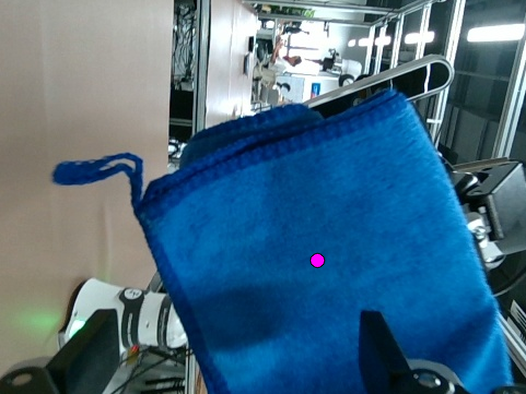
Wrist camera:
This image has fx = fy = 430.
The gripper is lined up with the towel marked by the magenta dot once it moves 0.03 m to the right and 0.03 m up.
